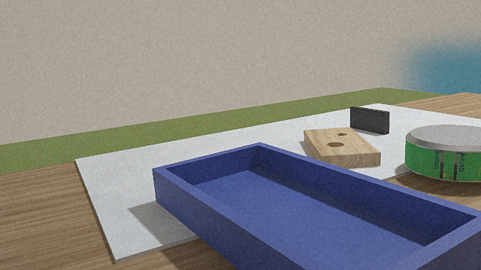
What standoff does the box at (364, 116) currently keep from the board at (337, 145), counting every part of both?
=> ~39 mm
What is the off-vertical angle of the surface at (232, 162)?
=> ~0 deg
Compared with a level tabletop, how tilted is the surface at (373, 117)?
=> ~90 deg
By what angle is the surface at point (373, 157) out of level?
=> ~88 deg
